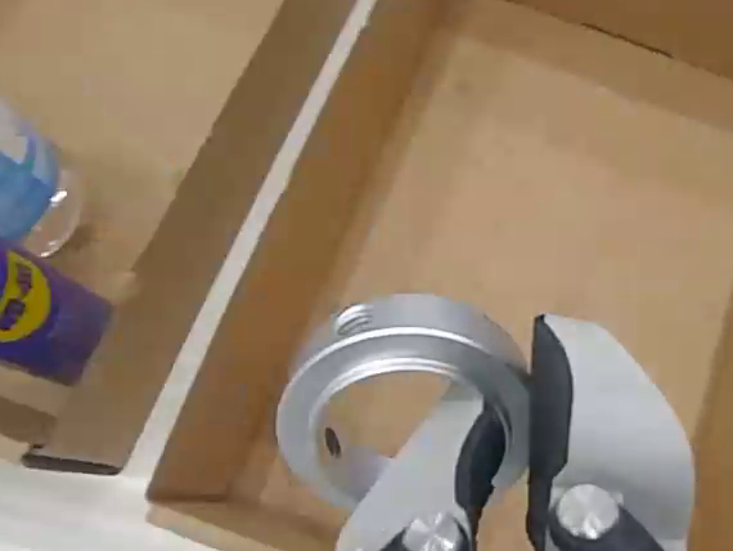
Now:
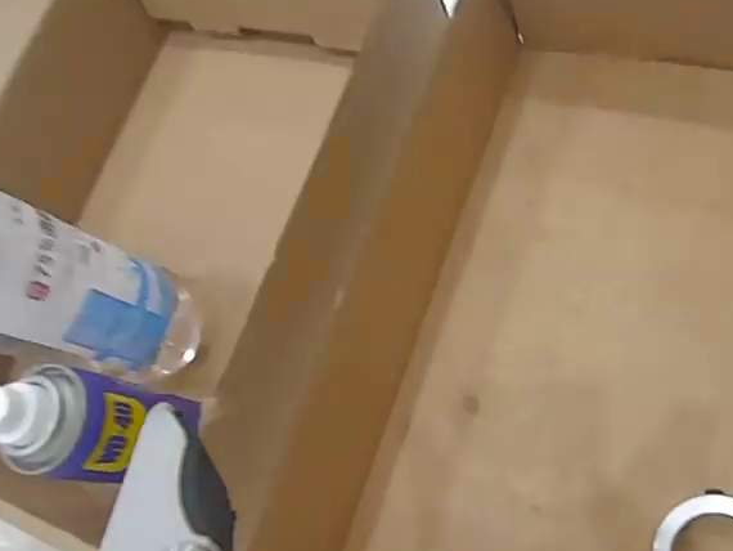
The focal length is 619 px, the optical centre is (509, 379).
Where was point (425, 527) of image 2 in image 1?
[340, 430]
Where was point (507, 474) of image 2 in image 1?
[426, 383]
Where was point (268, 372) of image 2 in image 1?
[184, 258]
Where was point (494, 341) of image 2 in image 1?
[417, 258]
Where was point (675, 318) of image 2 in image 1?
[585, 255]
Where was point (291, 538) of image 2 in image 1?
[211, 428]
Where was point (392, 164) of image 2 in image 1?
[347, 63]
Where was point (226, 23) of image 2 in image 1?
out of view
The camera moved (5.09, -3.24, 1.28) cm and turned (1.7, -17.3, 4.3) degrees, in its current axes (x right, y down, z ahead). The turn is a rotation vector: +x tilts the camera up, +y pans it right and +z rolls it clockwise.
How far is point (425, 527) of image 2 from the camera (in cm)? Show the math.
In image 1: (340, 430)
Lens distortion: small
Without the rotation = (340, 430) rotated by (-1.7, 17.3, -4.3) degrees = (535, 452)
Shift in x = 535 - 425 = 110 px
Pixels from centre = 535 - 509 = 26 px
Depth = (focal length * move right - pixels from centre * move ahead) / shift = (619 * 5.09 - 26 * 1.28) / 110 = (3150.71 - 33.28) / 110 = 3117.43 / 110 = 28.3 cm
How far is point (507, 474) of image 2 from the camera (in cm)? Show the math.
In image 1: (426, 383)
Lens distortion: small
Without the rotation = (426, 383) rotated by (-1.7, 17.3, -4.3) degrees = (615, 401)
Shift in x = 615 - 507 = 108 px
Pixels from centre = 615 - 509 = 106 px
Depth = (focal length * move right - pixels from centre * move ahead) / shift = (619 * 5.09 - 106 * 1.28) / 108 = (3150.71 - 135.68) / 108 = 3015.03 / 108 = 27.9 cm
